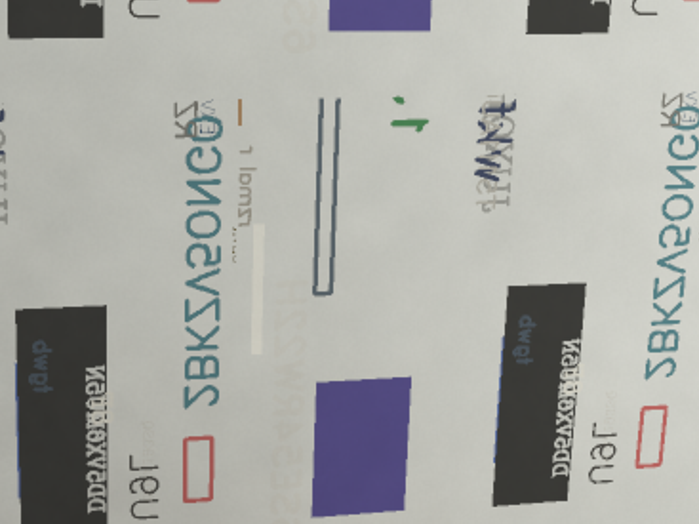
Could you estimate how far the surface at (96,486) is from the camera, in m? 0.358 meters.
need distance the surface at (275,492) to the surface at (541,151)
Measure in m. Roughly 0.101 meters.
Give the depth of the surface at (223,258) relative to the camera. Measure in m. That's 0.353 meters.
